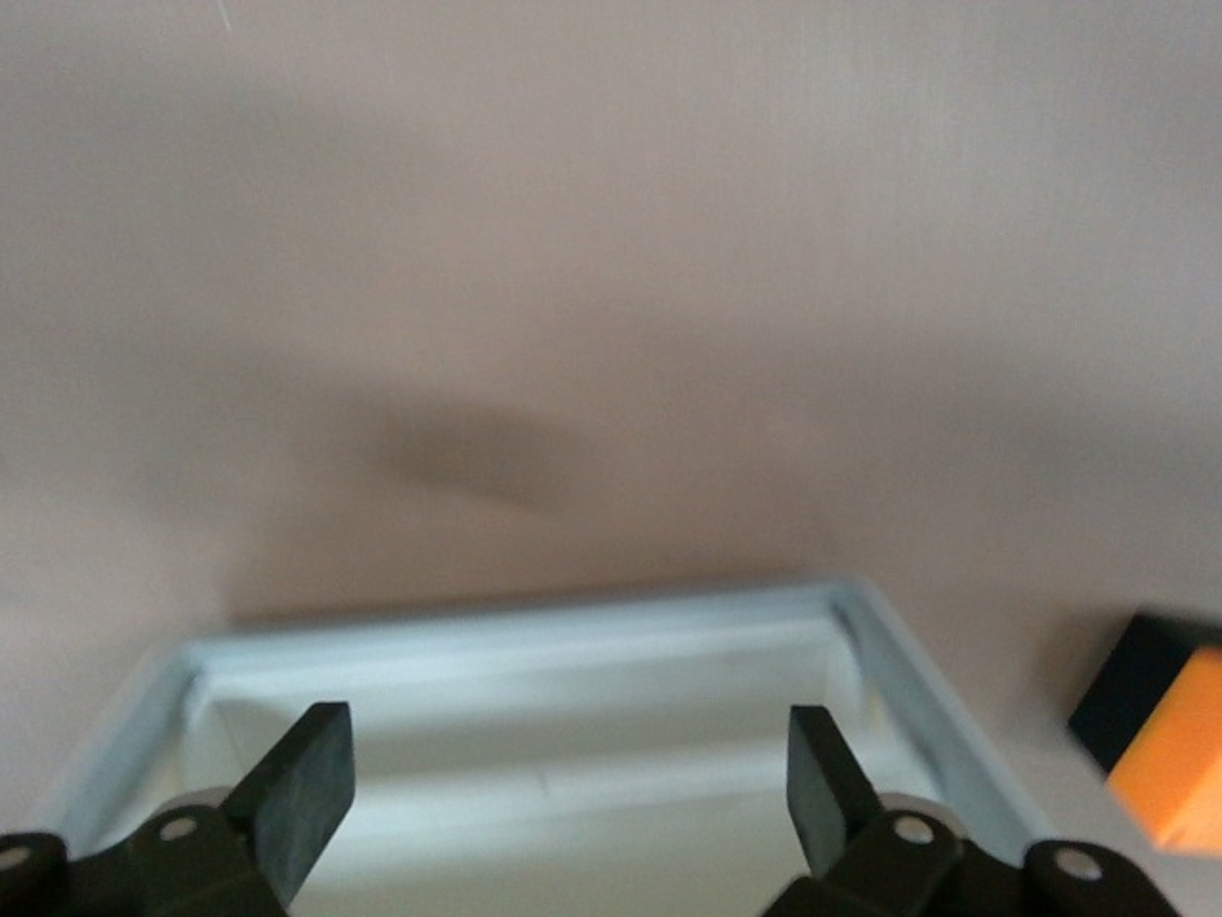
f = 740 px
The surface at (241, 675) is 2.3cm above the table.
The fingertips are 13.2cm off the table.
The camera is 25.3cm above the table.
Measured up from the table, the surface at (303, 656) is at 2.0cm.
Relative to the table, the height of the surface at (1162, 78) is 0.0cm.
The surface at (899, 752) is 8.8cm above the table.
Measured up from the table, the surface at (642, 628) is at 2.0cm.
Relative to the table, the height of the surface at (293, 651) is 1.8cm.
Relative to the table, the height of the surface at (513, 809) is 9.5cm.
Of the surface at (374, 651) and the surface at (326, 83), the surface at (326, 83) is lower.
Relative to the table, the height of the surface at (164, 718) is 4.5cm.
